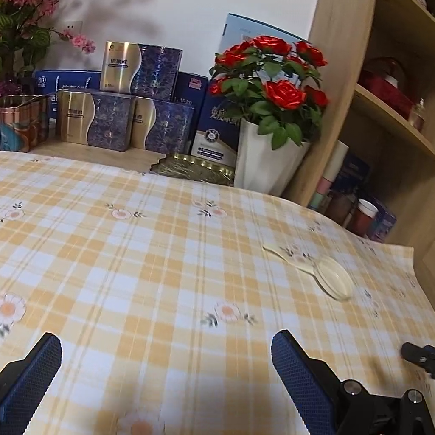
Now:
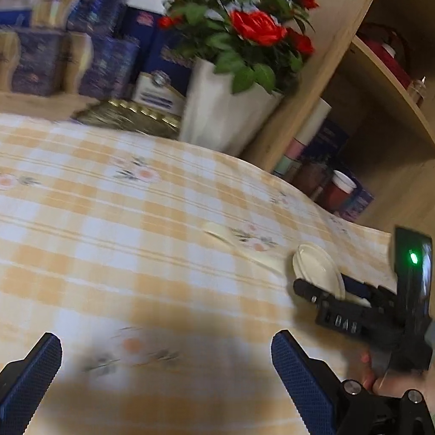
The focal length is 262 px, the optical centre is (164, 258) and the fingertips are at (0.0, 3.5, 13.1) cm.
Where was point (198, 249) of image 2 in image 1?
[259, 260]
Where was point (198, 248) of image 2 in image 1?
[259, 259]
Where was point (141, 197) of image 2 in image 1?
[218, 227]
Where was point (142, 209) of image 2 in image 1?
[220, 234]
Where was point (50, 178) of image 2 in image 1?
[153, 214]
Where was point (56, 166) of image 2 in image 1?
[154, 205]
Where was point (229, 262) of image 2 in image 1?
[281, 269]
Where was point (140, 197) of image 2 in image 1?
[217, 227]
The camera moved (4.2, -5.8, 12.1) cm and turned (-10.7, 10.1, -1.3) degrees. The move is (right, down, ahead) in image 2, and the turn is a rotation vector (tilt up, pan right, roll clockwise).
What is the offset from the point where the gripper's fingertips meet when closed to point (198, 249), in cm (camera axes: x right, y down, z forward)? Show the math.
Match in image 1: (259, 260)
Lens distortion: small
Corrected for the turn = (259, 260) rotated by (10.7, -10.1, 1.3) degrees = (211, 213)
Disparity in y = 213 - 249 = -36 px
Pixels from centre = 213 - 258 = -45 px
Depth = (focal length * move down - pixels from centre * move ahead) / disparity = (262 * (-5.8) - (-45) * 12.1) / (-36) = (-1519.6 - (-544.5)) / (-36) = -975.1 / (-36) = 27.1 cm
Right of the camera = (x - centre x) * depth / focal length = (198 - 164) * 27.1 / 262 = 3.5 cm
Down from the camera = (y - centre y) * depth / focal length = (249 - 258) * 27.1 / 262 = -0.9 cm
From the fingertips = (right, down, depth) - fingertips = (3.5, -0.9, 27.1) - (0.0, 3.5, 13.1) = (3.5, -4.4, 14.0) cm
Between the fingers? no
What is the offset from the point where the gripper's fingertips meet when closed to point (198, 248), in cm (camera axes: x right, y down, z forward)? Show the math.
Match in image 1: (259, 259)
Lens distortion: small
Corrected for the turn = (259, 259) rotated by (10.7, -10.1, 1.3) degrees = (211, 212)
Disparity in y = 212 - 248 = -36 px
Pixels from centre = 212 - 258 = -46 px
Depth = (focal length * move down - pixels from centre * move ahead) / disparity = (262 * (-5.8) - (-46) * 12.1) / (-36) = (-1519.6 - (-556.6)) / (-36) = -963 / (-36) = 26.8 cm
Right of the camera = (x - centre x) * depth / focal length = (198 - 164) * 26.8 / 262 = 3.5 cm
Down from the camera = (y - centre y) * depth / focal length = (248 - 258) * 26.8 / 262 = -1.0 cm
From the fingertips = (right, down, depth) - fingertips = (3.5, -1.0, 26.8) - (0.0, 3.5, 13.1) = (3.5, -4.5, 13.7) cm
Between the fingers? no
